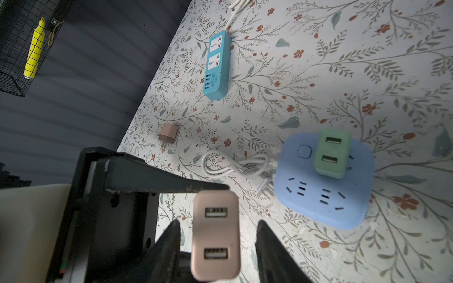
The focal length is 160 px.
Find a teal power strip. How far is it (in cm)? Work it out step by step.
Location: (216, 74)
Edges: (214, 100), (220, 31)
Size in pixels = sqrt((220 - 214)**2 + (100 - 31)**2) = 69 px
Physical size ~ 16.5 cm
Distance from the camera = focal length * physical size / size in pixels = 160 * 16.5 / 69 = 38.3 cm
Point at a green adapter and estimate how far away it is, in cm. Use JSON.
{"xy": [334, 143], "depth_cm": 15.5}
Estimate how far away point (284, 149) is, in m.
0.227
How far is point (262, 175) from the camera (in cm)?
26.5
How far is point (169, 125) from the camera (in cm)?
42.0
